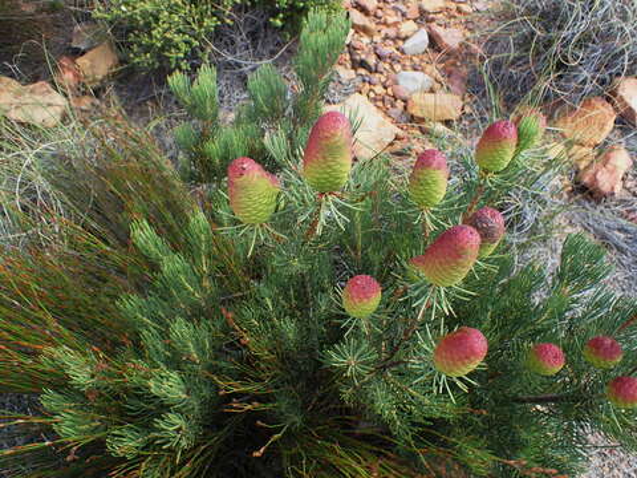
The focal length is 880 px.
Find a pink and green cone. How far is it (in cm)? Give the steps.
Position in the image: (328, 153)
Edges: (323, 191), (335, 112)
Span in pixels = sqrt((335 - 323)**2 + (191 - 112)**2) = 80 px
Physical span ~ 4.3 cm
Distance from the camera = focal length * physical span / span in pixels = 880 * 4.3 / 80 = 47.3 cm
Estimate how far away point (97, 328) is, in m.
0.69
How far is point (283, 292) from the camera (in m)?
0.65
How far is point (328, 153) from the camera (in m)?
0.47
